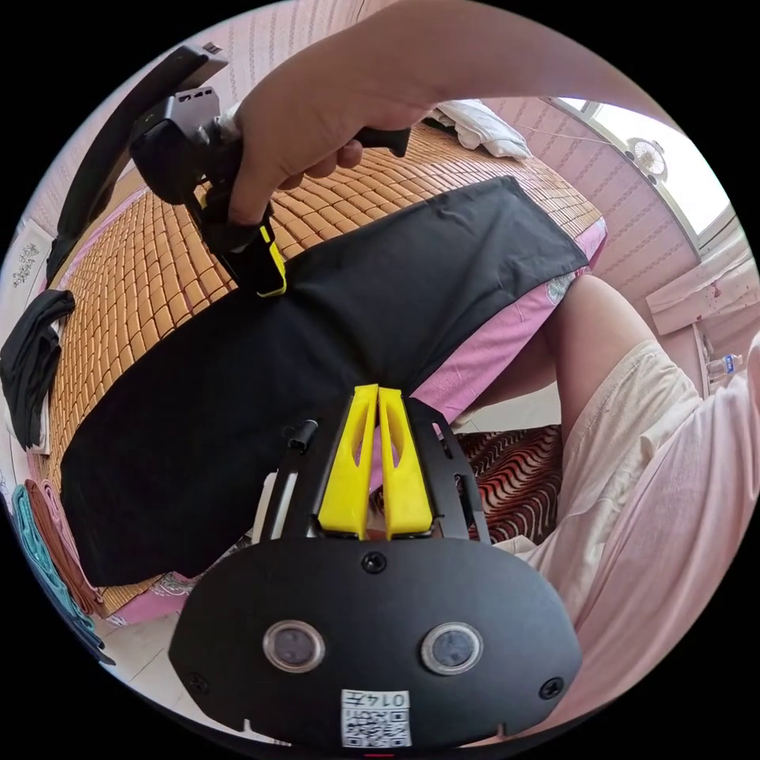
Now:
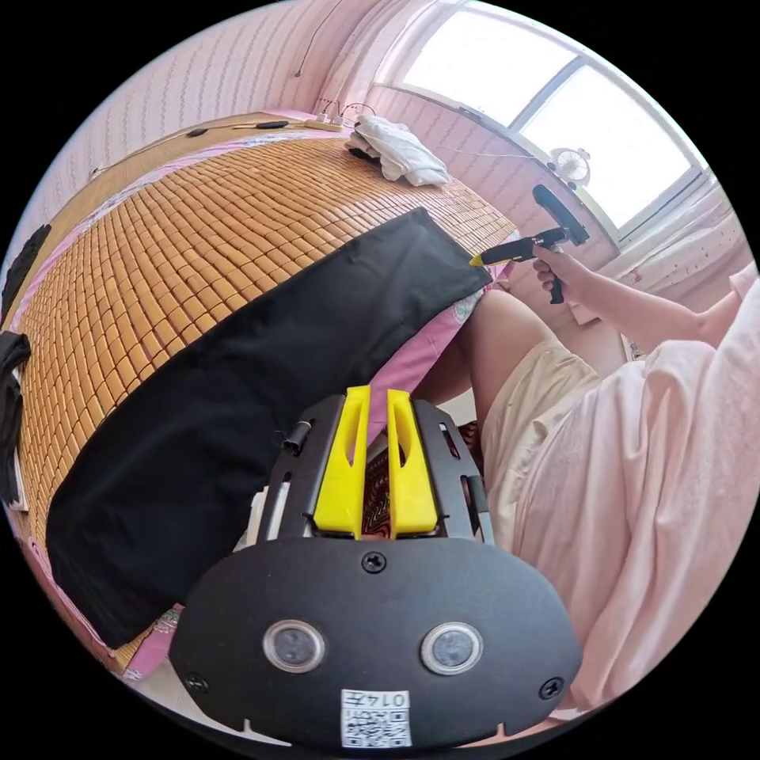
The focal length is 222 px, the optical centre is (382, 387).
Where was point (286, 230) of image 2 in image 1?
[355, 183]
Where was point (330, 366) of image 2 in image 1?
[403, 329]
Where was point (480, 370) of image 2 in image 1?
[569, 364]
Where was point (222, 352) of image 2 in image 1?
[270, 302]
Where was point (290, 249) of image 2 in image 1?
[361, 201]
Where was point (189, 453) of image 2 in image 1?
[216, 416]
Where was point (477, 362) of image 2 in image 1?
[568, 354]
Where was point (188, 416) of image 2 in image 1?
[220, 372]
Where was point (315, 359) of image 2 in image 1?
[384, 320]
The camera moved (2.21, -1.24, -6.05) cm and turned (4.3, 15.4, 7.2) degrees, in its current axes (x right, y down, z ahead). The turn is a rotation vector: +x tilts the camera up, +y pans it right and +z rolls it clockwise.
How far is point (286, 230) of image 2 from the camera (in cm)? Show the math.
Same point in image 1: (355, 183)
Lens distortion: too large to triangulate
Depth by eye ≈ 33.7 cm
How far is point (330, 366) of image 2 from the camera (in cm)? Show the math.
Same point in image 1: (403, 329)
Lens distortion: small
With the camera's turn undone = (403, 329) rotated by (-4.3, -15.4, -7.2) degrees = (337, 347)
Parallax in y = 347 − 366 = -19 px
Pixels from centre = 347 − 387 = -40 px
Depth = (focal length × move down − pixels from centre × move ahead) ÷ parallax = (222 × (-1.24) − (-40) × (-6.05)) ÷ (-19) = (-275.28 − 242) ÷ (-19) = -517.28 ÷ (-19) = 27.2 cm
